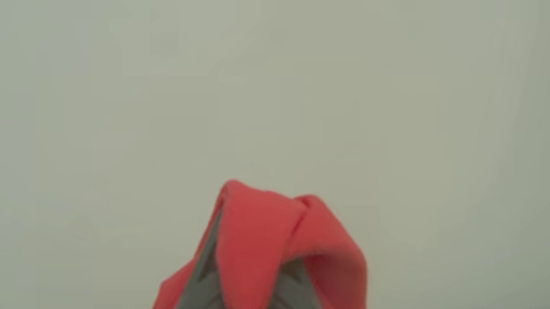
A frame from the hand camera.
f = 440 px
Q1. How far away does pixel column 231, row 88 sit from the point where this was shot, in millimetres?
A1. Pixel column 231, row 88 sits about 547 millimetres away.

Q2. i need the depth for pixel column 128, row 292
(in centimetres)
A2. Looks like 54.6 centimetres.

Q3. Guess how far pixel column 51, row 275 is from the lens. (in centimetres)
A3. The camera is 51.3 centimetres from pixel column 51, row 275.

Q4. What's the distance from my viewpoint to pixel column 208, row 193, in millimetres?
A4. It's roughly 559 millimetres from the lens.

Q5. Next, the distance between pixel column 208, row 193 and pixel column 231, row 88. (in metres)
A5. Roughly 0.137 metres.

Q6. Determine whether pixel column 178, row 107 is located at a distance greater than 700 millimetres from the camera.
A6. no

